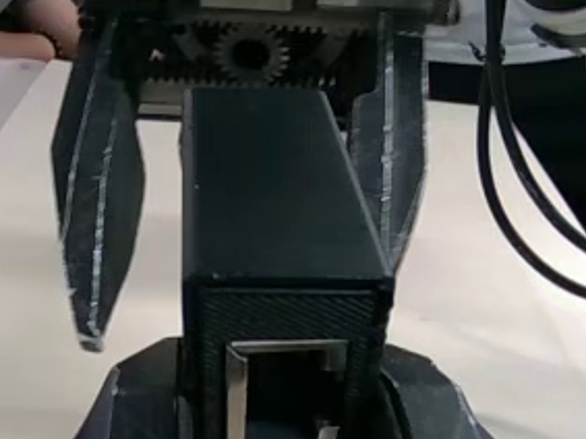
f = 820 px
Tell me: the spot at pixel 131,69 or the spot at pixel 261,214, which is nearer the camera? The spot at pixel 261,214.
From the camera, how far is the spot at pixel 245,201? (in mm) 84 mm.
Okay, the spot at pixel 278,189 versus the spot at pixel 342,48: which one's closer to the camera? The spot at pixel 278,189.
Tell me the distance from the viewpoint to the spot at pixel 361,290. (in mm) 74 mm.
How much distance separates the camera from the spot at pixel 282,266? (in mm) 74 mm.
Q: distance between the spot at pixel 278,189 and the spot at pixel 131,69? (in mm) 96 mm.
